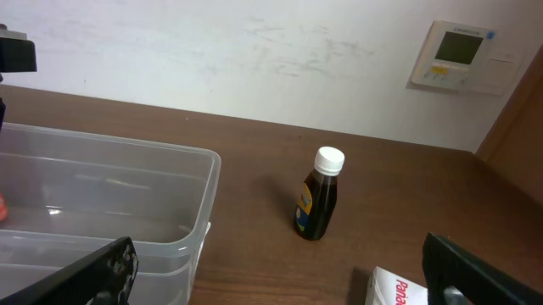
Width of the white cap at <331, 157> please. 2.9 centimetres
